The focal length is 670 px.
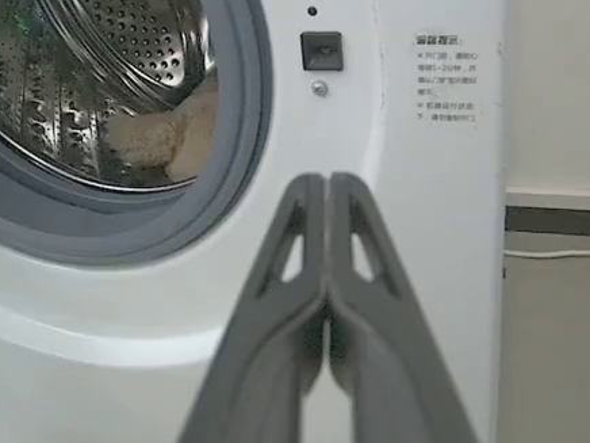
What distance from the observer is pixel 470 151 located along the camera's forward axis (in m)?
0.342

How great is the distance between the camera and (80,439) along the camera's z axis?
611 millimetres

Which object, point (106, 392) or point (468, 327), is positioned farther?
point (106, 392)

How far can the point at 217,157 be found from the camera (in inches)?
16.23

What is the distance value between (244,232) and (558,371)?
50.1cm

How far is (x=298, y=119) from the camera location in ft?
1.266

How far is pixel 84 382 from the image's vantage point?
0.558 meters

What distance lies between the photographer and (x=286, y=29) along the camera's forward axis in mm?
356

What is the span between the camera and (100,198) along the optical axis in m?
0.562

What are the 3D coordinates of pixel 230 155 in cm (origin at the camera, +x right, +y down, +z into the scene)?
(-4.0, -4.1, 40.9)

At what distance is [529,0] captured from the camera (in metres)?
0.804

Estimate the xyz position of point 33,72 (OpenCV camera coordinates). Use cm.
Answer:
(-24.0, -13.7, 60.2)

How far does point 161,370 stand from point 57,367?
0.331ft

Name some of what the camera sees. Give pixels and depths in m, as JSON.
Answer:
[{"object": "plush laundry", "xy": [160, 136], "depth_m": 0.665}]

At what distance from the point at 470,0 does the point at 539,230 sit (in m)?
0.745

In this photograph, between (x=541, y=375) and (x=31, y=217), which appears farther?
(x=541, y=375)

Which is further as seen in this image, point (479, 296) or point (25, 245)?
point (25, 245)

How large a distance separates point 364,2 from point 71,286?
0.331 meters
